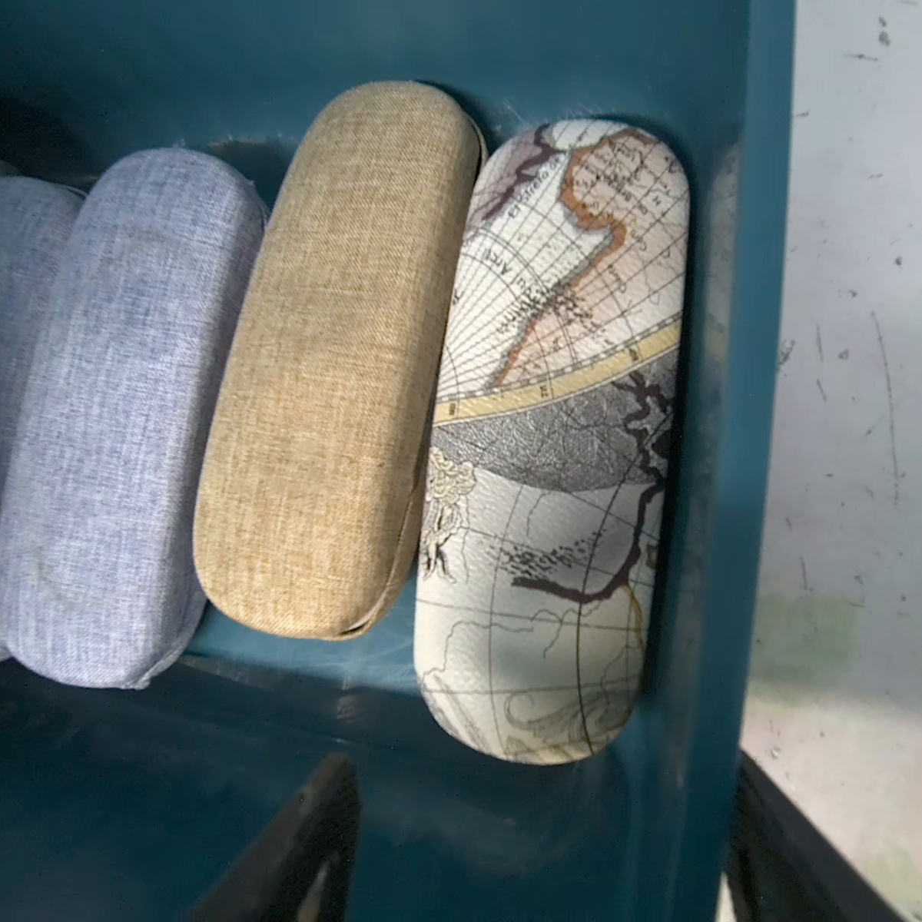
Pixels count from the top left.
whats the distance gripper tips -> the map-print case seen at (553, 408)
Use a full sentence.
The gap between the jaw tips and the map-print case seen at (553, 408) is about 3 in.

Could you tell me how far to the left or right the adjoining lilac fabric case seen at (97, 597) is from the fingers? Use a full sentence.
Compared with the fingertips, the adjoining lilac fabric case seen at (97, 597) sits off to the side by 5 in to the left.

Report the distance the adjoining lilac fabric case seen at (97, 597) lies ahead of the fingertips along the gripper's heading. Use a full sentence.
Along where the gripper points, the separation between its tips and the adjoining lilac fabric case seen at (97, 597) is 2 in.

